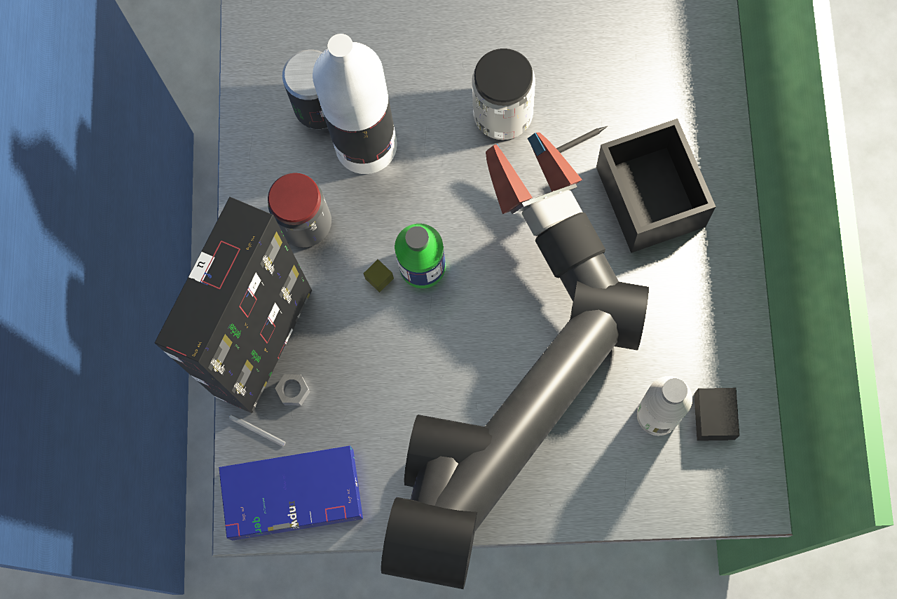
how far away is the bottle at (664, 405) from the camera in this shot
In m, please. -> The depth is 1.55 meters.
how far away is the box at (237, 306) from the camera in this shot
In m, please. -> The depth is 1.46 meters.
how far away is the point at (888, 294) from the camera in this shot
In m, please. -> The depth is 2.55 meters.
